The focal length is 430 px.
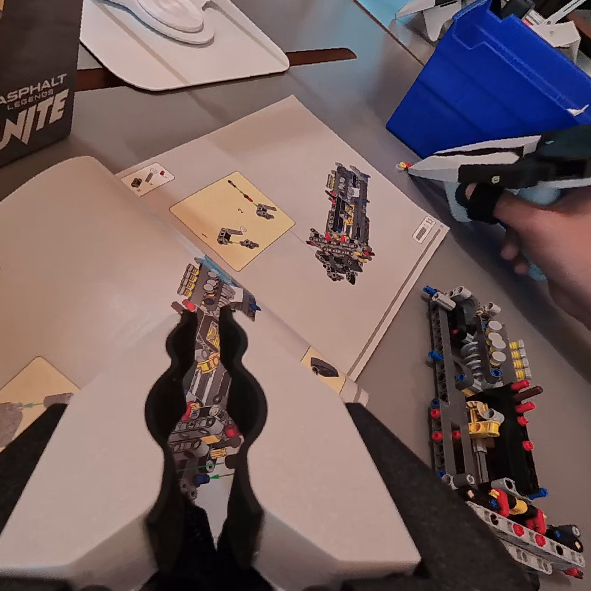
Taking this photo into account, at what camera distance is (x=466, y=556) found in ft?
0.218

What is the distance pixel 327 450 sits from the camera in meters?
0.083

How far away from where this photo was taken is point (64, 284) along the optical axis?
0.178 metres

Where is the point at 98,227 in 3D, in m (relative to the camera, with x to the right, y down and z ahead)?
(-0.098, -0.033, 0.201)

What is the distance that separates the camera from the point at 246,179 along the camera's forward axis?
33.0 centimetres

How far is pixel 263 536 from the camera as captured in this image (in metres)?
0.065

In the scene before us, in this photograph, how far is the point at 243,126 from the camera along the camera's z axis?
0.374 metres

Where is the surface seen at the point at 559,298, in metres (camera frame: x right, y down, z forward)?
(0.214, 0.009, 0.425)

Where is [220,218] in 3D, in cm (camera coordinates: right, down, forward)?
(-5.4, -4.8, 28.7)

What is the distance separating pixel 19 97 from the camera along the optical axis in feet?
0.678

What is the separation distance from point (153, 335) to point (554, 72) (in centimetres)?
65.9

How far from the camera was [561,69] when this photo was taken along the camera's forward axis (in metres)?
0.624

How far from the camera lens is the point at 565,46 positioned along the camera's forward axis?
1268mm
